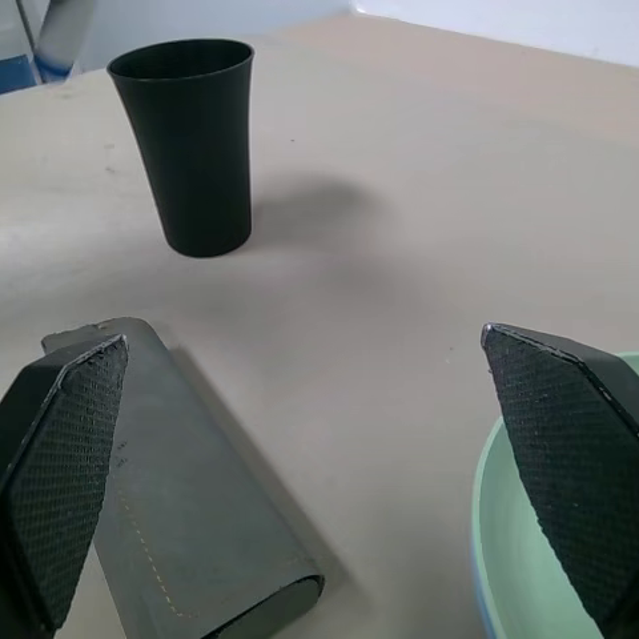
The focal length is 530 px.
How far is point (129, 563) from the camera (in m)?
0.16
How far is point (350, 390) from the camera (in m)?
0.24
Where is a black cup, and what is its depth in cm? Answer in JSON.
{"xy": [193, 140], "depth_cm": 28.9}
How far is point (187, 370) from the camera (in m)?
0.27
